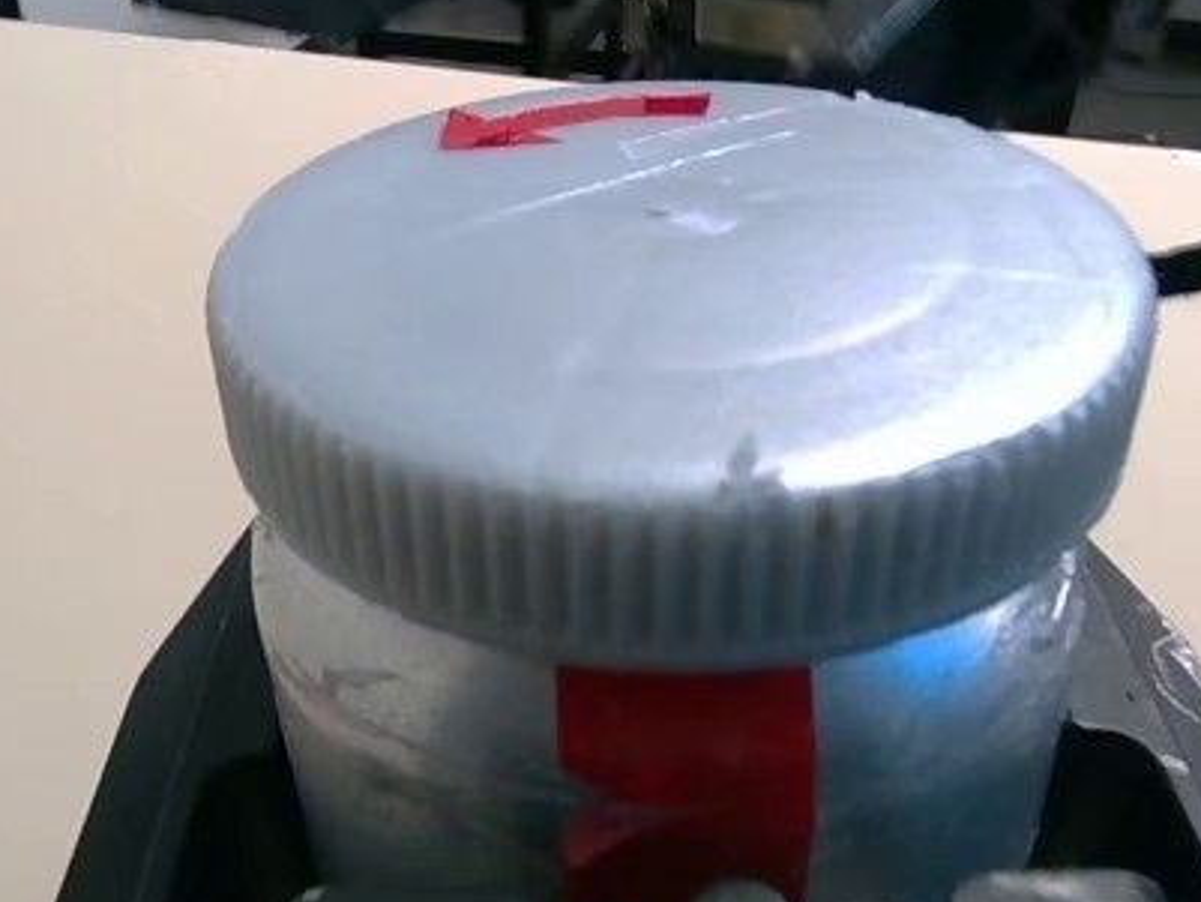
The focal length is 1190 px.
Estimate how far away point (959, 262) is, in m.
0.075
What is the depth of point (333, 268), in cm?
7.7
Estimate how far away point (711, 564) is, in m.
0.061
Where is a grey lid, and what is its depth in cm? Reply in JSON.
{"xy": [747, 385], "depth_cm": 6.5}
